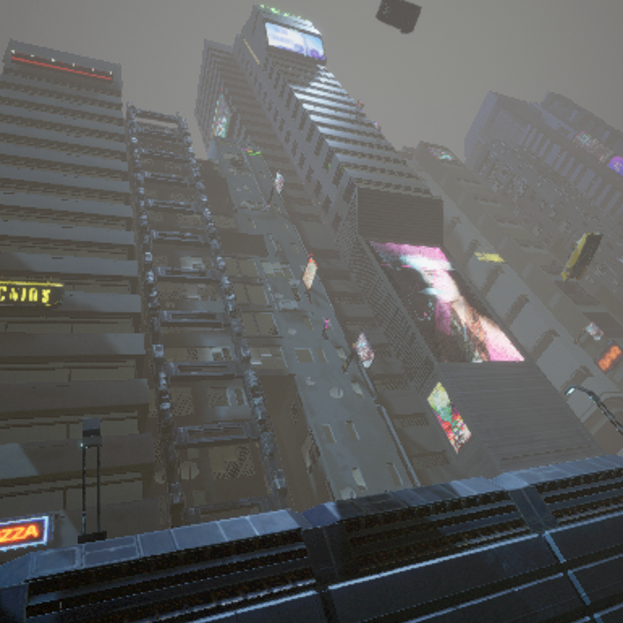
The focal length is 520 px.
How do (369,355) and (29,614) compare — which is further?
(369,355)

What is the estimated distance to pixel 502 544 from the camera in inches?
471

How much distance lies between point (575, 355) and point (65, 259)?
5179 centimetres

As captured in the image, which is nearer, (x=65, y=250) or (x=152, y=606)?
(x=152, y=606)

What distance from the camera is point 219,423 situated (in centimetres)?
2547

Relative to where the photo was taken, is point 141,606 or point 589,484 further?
point 589,484

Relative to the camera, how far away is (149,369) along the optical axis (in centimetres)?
2916

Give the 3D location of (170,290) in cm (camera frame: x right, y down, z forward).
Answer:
(-904, -145, 3455)

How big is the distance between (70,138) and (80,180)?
19.6ft

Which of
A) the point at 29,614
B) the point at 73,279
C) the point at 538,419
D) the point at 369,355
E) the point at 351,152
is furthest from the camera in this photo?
the point at 351,152

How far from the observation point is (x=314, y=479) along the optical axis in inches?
1148

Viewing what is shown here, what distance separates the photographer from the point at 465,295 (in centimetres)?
4478

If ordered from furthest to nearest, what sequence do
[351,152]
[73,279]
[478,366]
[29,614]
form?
1. [351,152]
2. [478,366]
3. [73,279]
4. [29,614]

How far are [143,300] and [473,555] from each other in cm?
2643

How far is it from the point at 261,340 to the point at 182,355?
509 centimetres

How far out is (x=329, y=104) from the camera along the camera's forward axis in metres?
60.1

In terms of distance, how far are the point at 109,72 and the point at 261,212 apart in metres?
21.6

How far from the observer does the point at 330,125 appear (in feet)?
181

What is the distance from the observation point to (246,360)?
29.3 meters

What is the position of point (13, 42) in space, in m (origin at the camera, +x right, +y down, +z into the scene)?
(-27.13, -24.77, 49.10)

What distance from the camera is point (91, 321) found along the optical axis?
26.9 m

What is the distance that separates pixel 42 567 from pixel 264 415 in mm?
16633

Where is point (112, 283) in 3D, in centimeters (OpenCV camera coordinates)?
(-1079, -158, 2934)
